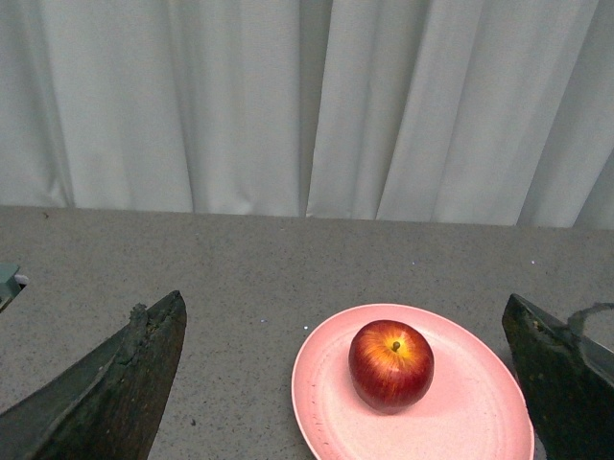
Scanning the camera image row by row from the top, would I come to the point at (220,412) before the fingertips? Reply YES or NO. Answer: NO.
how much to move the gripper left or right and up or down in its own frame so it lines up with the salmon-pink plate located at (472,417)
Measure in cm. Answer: To line the gripper up with the salmon-pink plate located at (472,417) in its own frame, it should move 15.2 cm to the right and 27.2 cm down.
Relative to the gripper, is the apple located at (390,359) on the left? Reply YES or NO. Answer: NO.
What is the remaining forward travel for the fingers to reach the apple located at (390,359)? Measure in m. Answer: The apple located at (390,359) is 0.161 m ahead.
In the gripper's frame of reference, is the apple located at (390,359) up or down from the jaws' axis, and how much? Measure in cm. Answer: The up/down move of the end effector in its own frame that lines it up with the apple located at (390,359) is 20.0 cm down.
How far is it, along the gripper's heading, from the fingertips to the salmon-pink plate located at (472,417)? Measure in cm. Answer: Approximately 15.3 cm.
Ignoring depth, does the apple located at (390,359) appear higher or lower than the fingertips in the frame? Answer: The apple located at (390,359) is lower in the frame.
